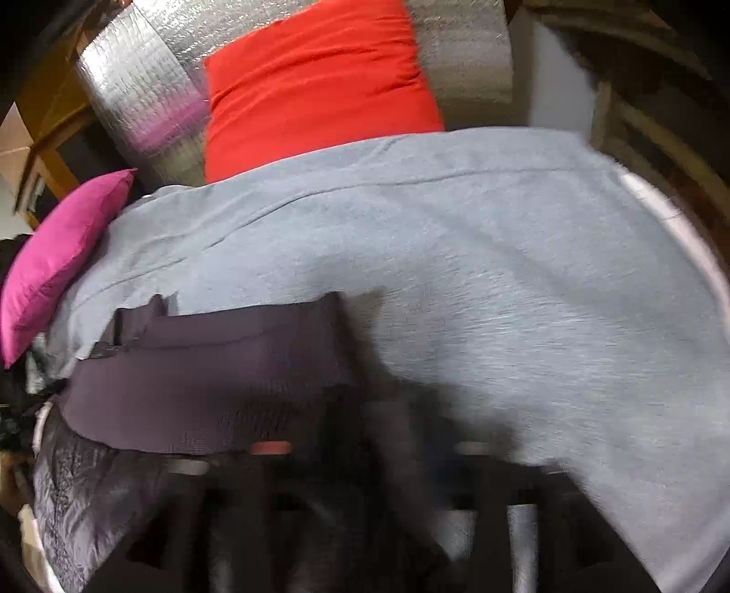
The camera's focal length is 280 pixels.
Q: Point (461, 254) and point (444, 391): which one is nearer to the camera?
A: point (444, 391)
Q: What's the distance between point (440, 164) and point (562, 239), in mm?
A: 128
Q: the depth at the dark jacket located at (192, 383), in mm? Answer NOT_FOUND if you can't see it.
A: 137
Q: Locate a red cushion with one point. Answer NOT_FOUND if you can't see it.
A: (315, 82)
